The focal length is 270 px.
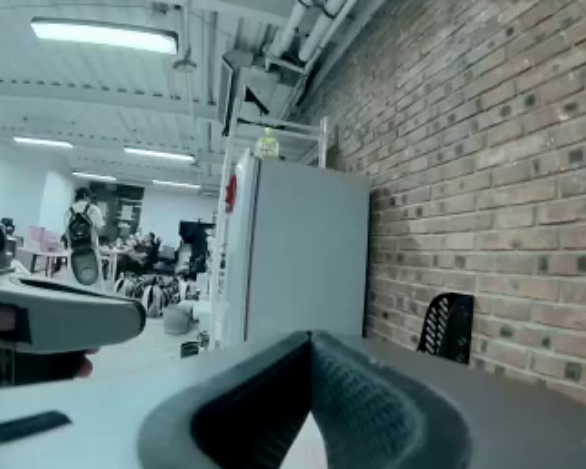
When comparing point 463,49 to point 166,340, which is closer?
point 463,49

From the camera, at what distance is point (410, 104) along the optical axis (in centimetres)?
98.0

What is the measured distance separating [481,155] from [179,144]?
13.629ft

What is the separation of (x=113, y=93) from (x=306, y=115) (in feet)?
8.275

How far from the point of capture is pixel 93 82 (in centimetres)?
262.7

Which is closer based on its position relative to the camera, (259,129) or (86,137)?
(259,129)

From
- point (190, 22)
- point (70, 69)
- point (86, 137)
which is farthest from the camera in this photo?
point (86, 137)

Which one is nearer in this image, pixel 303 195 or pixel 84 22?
pixel 303 195

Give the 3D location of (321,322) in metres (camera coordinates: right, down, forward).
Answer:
(0.108, 0.350, 1.070)

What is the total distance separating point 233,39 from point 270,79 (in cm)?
50.4

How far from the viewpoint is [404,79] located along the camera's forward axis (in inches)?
39.78

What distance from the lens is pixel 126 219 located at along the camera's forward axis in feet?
13.811

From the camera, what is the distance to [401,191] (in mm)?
1037

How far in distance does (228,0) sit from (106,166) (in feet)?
11.962

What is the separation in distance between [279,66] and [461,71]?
1.666 m

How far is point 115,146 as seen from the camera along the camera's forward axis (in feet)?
12.730

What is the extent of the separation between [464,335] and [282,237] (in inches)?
26.88

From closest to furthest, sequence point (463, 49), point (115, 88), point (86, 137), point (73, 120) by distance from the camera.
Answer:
point (463, 49), point (115, 88), point (73, 120), point (86, 137)

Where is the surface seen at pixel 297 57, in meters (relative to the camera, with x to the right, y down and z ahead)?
(0.020, -1.319, 1.798)

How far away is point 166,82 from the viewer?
8.860 feet

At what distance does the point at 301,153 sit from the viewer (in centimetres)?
182.6

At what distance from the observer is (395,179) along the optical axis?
107.4cm

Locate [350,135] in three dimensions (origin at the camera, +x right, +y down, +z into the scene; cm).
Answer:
(32.6, -56.5, 148.0)
